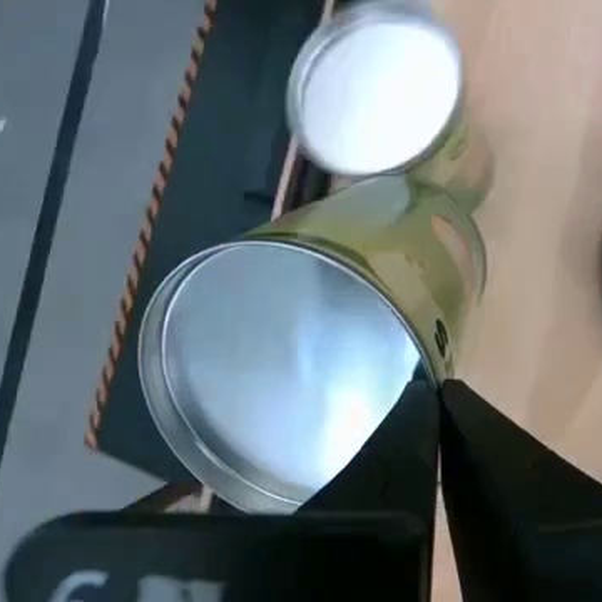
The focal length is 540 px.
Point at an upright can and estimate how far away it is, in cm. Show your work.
Position in the image: (378, 91)
Endpoints: (292, 66), (466, 115)
Size in pixels = √((466 - 292)² + (115 - 66)²) = 181 px
Actual size ≈ 6.9 cm
Distance = focal length × actual size / size in pixels = 540 × 6.9 / 181 = 20.6 cm
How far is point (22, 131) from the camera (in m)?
1.449
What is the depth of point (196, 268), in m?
0.120
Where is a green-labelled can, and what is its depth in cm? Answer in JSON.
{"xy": [346, 318], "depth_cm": 12.5}
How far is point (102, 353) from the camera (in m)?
1.308
